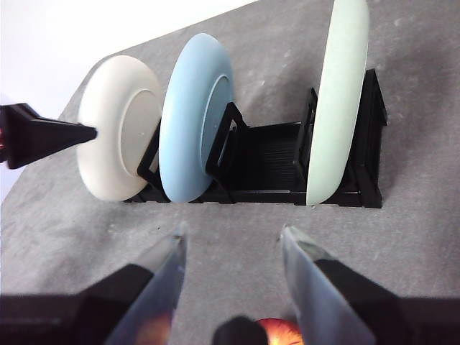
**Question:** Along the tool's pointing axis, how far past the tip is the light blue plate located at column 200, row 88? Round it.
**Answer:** 21cm

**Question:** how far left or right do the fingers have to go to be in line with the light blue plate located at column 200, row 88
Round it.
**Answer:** left: 3cm

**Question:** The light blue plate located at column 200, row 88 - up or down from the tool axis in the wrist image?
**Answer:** up

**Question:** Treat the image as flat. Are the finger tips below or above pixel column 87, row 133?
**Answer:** below

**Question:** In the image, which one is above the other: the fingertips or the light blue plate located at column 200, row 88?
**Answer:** the light blue plate located at column 200, row 88

